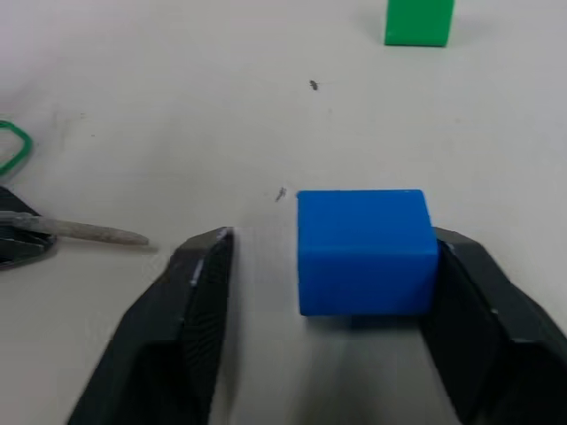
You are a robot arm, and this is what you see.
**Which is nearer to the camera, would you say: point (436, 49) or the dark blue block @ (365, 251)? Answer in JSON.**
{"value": "dark blue block @ (365, 251)"}

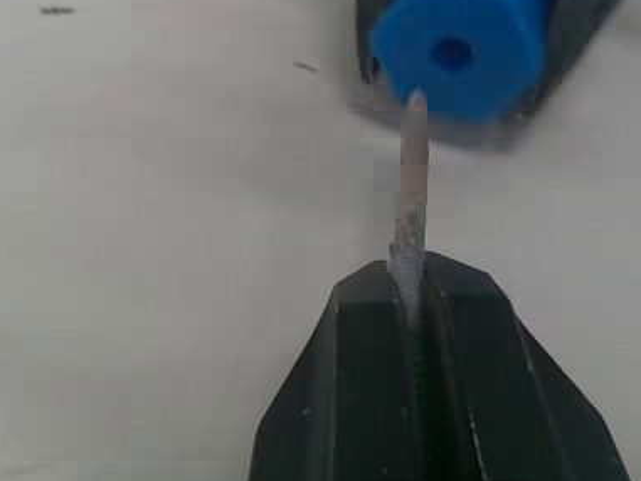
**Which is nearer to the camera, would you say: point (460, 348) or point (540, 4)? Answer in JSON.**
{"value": "point (460, 348)"}

